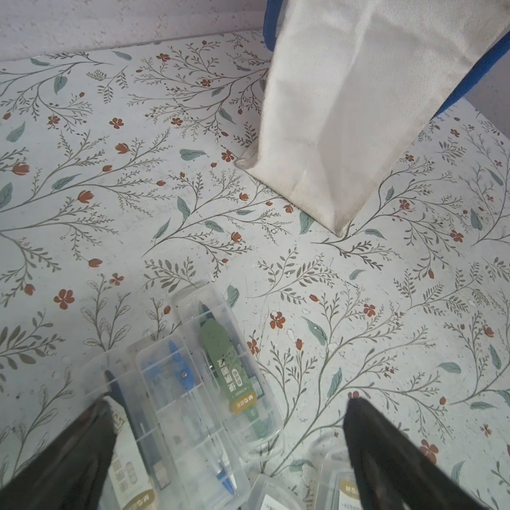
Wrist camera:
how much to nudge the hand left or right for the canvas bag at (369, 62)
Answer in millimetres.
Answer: That's 100 millimetres right.
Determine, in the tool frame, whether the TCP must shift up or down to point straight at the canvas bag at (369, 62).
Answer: Shift up.
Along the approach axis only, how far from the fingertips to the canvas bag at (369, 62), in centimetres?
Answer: I'd say 19.2 centimetres.
